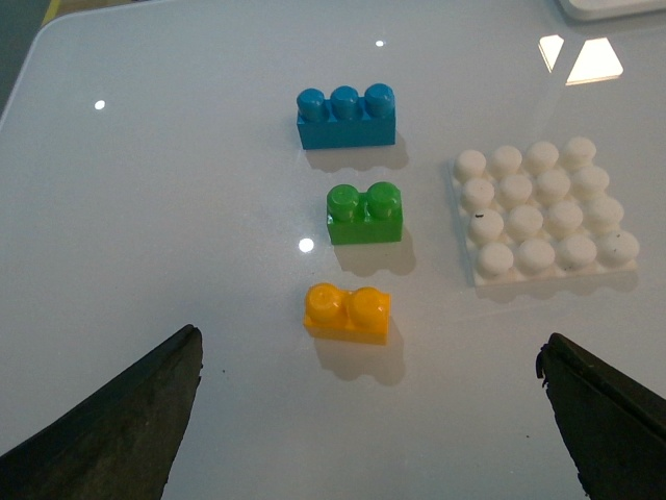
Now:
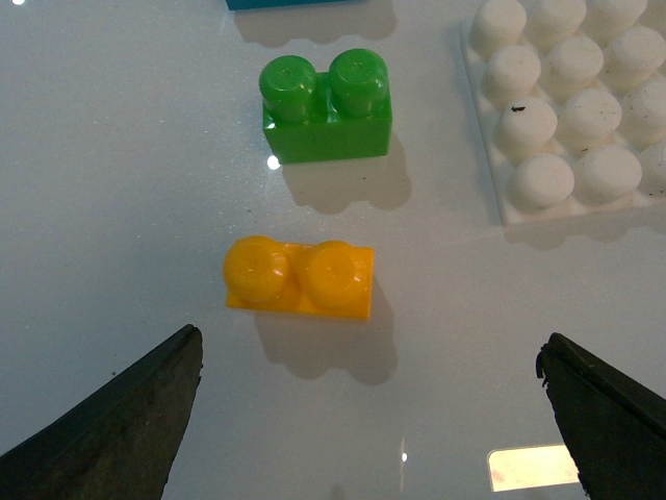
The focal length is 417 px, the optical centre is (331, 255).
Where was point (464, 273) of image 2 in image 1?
[449, 316]
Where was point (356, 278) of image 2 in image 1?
[379, 308]
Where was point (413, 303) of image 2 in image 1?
[416, 334]
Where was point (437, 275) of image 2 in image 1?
[431, 316]
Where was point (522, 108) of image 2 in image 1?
[482, 215]
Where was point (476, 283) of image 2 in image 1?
[456, 322]
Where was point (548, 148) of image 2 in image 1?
[502, 239]
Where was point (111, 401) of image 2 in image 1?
on the gripper
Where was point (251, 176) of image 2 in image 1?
[314, 252]
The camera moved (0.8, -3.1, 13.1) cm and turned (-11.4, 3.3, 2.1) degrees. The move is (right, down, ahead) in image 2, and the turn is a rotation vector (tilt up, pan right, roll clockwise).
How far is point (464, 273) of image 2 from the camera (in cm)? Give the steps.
In image 1: (449, 316)
Lens distortion: small
With the camera's turn undone = (449, 316) rotated by (11.4, -3.3, -2.1) degrees = (423, 228)
Parallax in y = 228 − 273 = -45 px
Pixels from centre = 228 − 255 = -27 px
Depth = (focal length × move down − pixels from centre × move ahead) ÷ parallax = (417 × (-3.1) − (-27) × 13.1) ÷ (-45) = (-1292.7 − (-353.7)) ÷ (-45) = -939 ÷ (-45) = 20.9 cm
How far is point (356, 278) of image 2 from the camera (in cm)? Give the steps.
In image 1: (379, 308)
Lens distortion: small
With the camera's turn undone = (379, 308) rotated by (11.4, -3.3, -2.1) degrees = (355, 223)
Parallax in y = 223 − 278 = -55 px
Pixels from centre = 223 − 255 = -32 px
Depth = (focal length × move down − pixels from centre × move ahead) ÷ parallax = (417 × (-3.1) − (-32) × 13.1) ÷ (-55) = (-1292.7 − (-419.2)) ÷ (-55) = -873.5 ÷ (-55) = 15.9 cm
